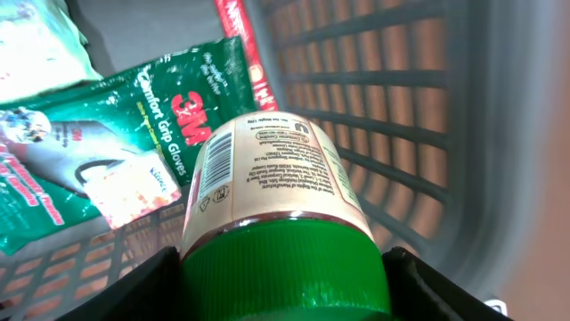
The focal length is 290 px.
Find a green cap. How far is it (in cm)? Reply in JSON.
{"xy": [283, 270], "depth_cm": 6.5}
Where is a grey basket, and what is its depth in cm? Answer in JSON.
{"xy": [393, 69], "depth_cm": 17.7}
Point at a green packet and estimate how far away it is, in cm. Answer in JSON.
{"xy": [157, 107], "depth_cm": 28.1}
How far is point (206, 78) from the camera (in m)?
0.289
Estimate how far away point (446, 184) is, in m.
0.171
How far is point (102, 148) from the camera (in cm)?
27.8
